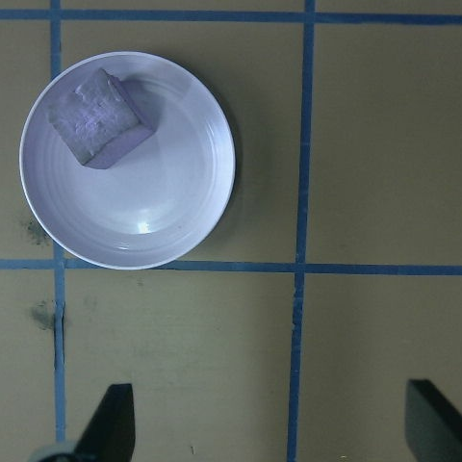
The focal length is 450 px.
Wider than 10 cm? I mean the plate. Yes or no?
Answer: Yes
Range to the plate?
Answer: Roughly 43.6 cm
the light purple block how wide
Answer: Roughly 7.1 cm
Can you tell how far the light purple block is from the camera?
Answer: Roughly 39.1 cm
